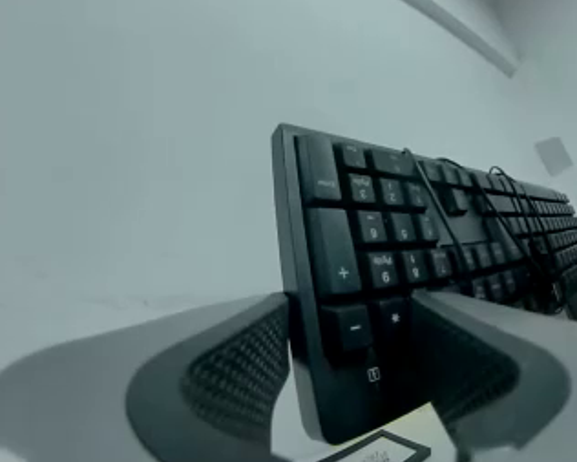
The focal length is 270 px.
Where along the depth axis is the point at (234, 185), counting from the camera in centimetres?
48.2
Where along the depth axis is the point at (464, 90), counting from the camera in centimetres?
86.1
Where along the depth axis is the point at (336, 296), counting from the camera in centimetres?
9.7
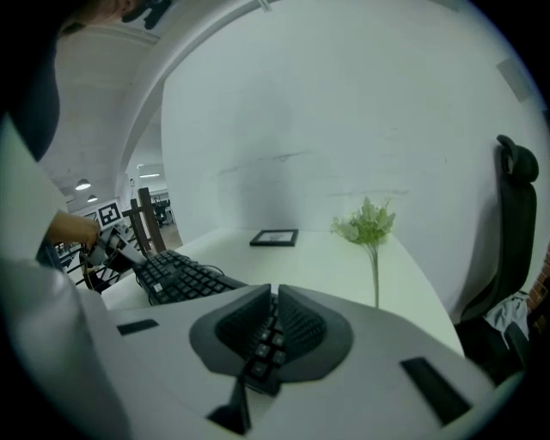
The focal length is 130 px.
Where along the depth axis is the point at (178, 146), counting from the camera in centimetres?
67.3
Where along the depth axis is the point at (317, 199), counting from the camera in centimetres?
45.0
Where along the depth axis is the point at (245, 198), counting from the camera in centimetres?
57.4
